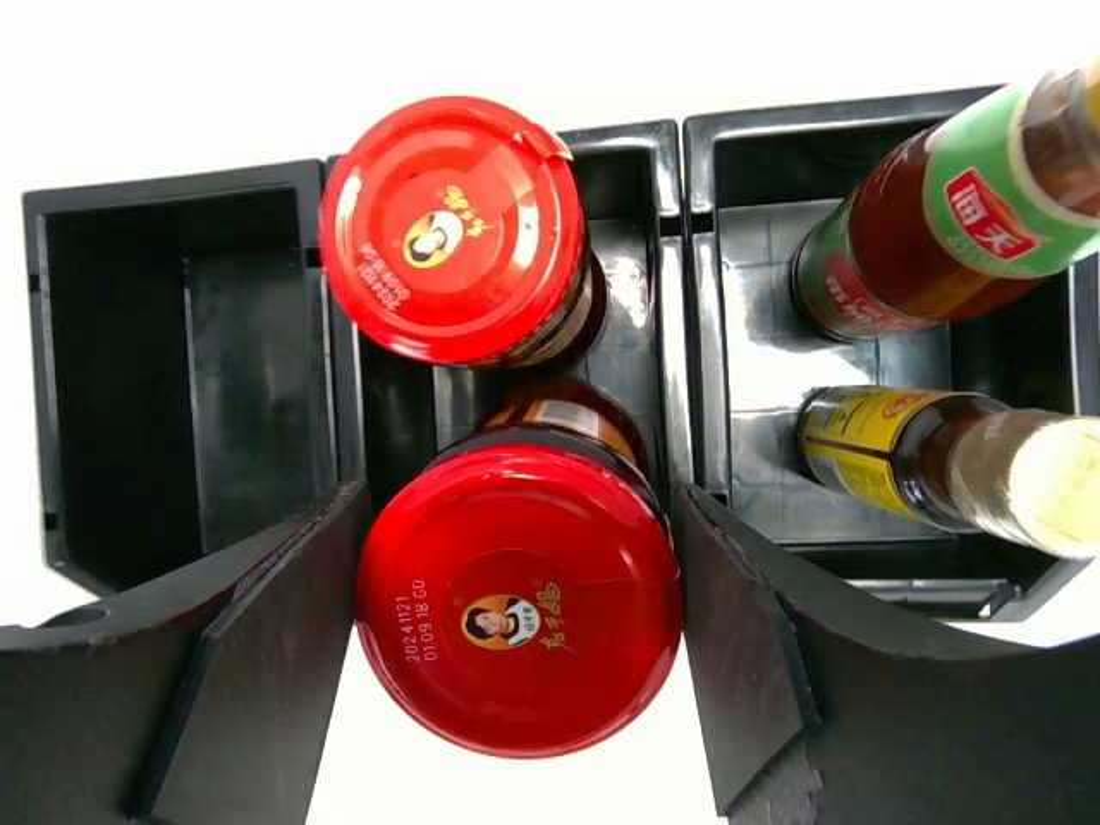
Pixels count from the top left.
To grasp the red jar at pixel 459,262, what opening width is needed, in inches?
2.6 in
